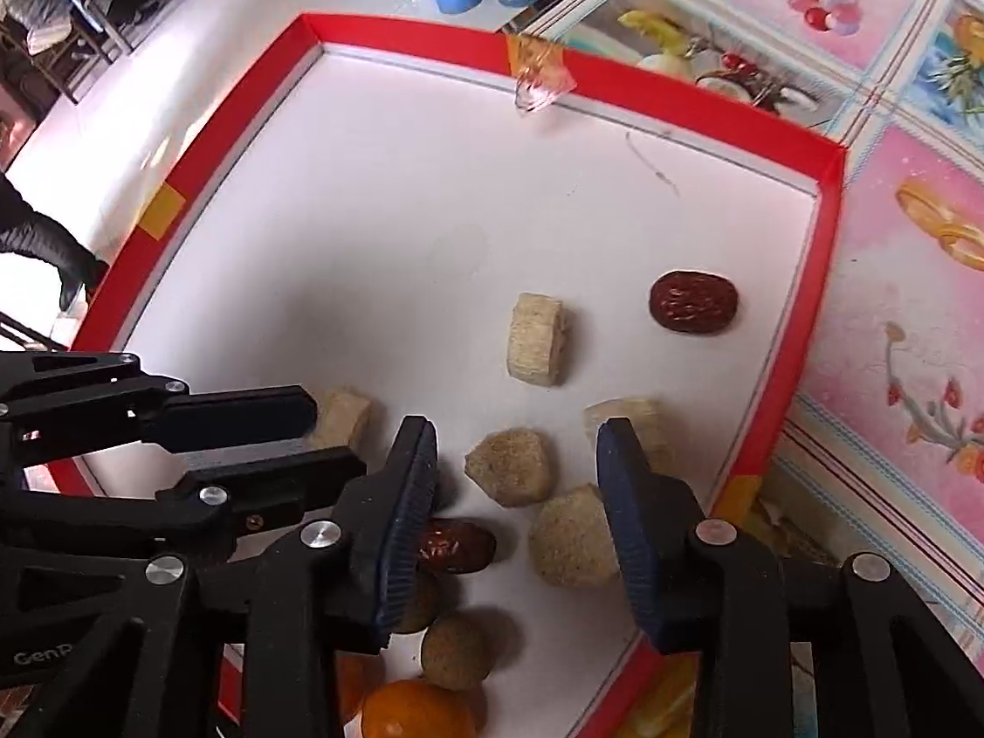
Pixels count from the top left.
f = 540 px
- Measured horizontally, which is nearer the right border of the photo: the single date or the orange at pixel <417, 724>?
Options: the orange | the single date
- the single date
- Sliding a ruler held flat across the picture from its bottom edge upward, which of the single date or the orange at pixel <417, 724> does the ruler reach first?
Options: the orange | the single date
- the orange
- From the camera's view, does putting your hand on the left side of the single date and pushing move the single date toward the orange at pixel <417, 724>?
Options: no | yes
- no
